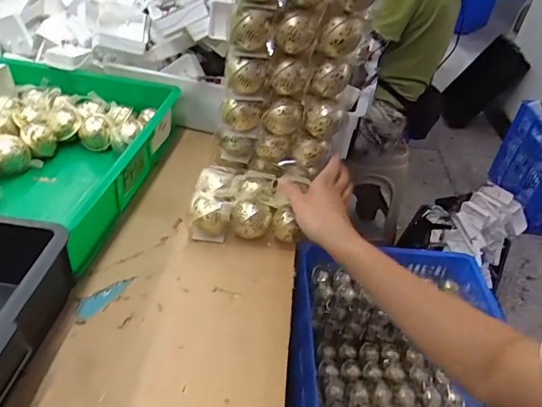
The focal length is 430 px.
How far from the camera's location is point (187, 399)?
424mm

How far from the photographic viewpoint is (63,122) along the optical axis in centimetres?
71.8

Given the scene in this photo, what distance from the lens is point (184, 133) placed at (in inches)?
32.66

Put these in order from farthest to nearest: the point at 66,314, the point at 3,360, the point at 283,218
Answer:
the point at 283,218 → the point at 66,314 → the point at 3,360

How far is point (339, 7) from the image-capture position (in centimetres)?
52.1

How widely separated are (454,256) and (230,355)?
84.0 centimetres

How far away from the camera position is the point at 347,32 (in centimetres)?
52.1

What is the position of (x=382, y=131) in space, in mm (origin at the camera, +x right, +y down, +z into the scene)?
(321, -210, 1257)

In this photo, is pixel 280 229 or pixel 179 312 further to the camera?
pixel 280 229

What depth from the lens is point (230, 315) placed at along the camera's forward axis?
504 mm

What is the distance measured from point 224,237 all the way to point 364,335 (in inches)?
28.70

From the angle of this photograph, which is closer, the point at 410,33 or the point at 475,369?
the point at 475,369

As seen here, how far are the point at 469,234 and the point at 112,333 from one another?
1160 millimetres

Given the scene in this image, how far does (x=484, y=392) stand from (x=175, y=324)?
325 mm

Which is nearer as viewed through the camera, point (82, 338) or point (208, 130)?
point (82, 338)

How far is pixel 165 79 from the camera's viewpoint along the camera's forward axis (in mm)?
758

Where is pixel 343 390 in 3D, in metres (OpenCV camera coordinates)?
(0.178, 0.463, 1.068)

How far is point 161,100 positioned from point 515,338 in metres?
0.623

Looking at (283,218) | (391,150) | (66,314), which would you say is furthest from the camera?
(391,150)

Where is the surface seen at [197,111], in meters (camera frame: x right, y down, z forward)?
(-0.136, -0.169, 0.785)

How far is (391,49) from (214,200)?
82.3cm

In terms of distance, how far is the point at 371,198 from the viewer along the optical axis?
5.818ft

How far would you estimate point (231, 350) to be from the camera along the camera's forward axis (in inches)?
18.47
